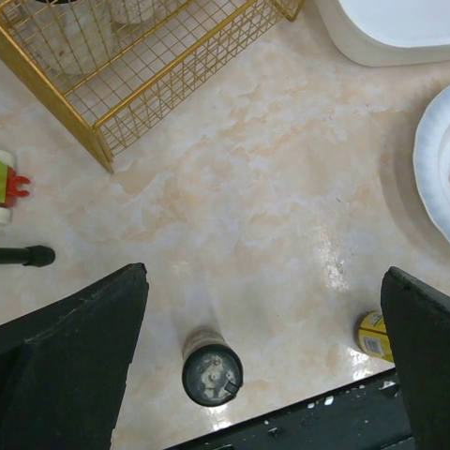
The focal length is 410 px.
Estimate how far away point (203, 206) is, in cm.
39.0
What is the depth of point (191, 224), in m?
0.385
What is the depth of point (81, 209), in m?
0.368
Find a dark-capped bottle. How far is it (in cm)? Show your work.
Position in the image: (212, 376)
Edge pixels: (183, 365), (242, 367)
Apparent span = √((242 - 183)² + (367 - 365)²) = 59 px
Real span ≈ 4.0 cm
Depth = focal length × real span / apparent span = 410 × 4.0 / 59 = 27.8 cm
